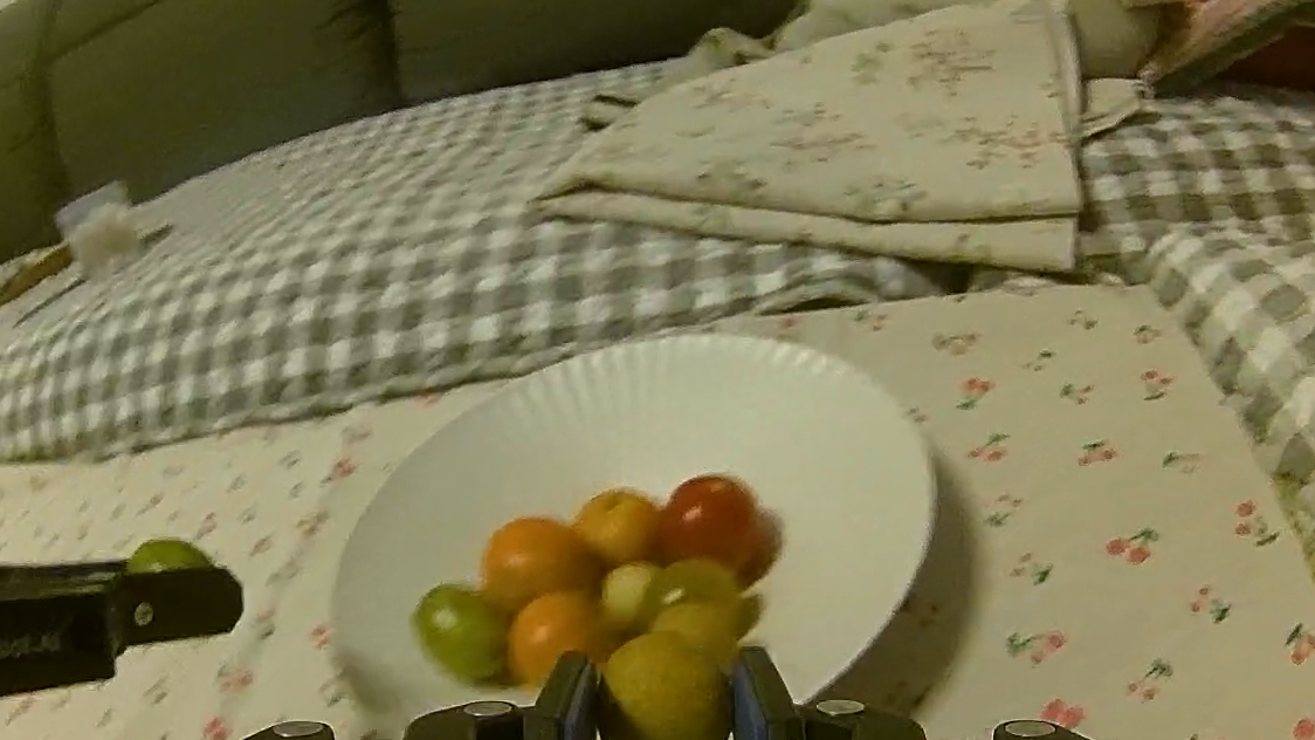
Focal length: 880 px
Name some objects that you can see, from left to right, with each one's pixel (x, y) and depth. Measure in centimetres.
1. orange tomato: [528, 559], 28.1 cm
2. orange tomato: [553, 625], 25.1 cm
3. orange tomato: [619, 525], 30.3 cm
4. red tomato: [715, 518], 28.7 cm
5. white plate: [847, 479], 29.8 cm

